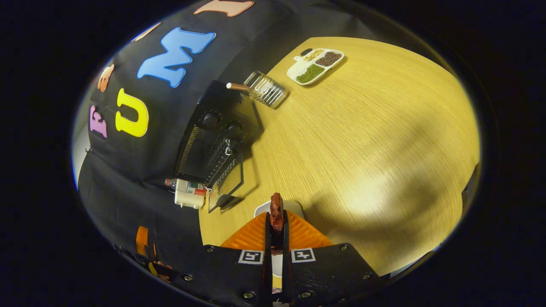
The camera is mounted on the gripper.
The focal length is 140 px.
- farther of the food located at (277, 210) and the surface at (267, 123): surface at (267, 123)
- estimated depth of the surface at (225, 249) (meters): 0.063
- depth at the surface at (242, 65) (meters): 0.435
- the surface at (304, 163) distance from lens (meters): 0.216
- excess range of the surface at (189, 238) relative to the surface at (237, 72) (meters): 0.378
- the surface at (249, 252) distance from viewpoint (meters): 0.062
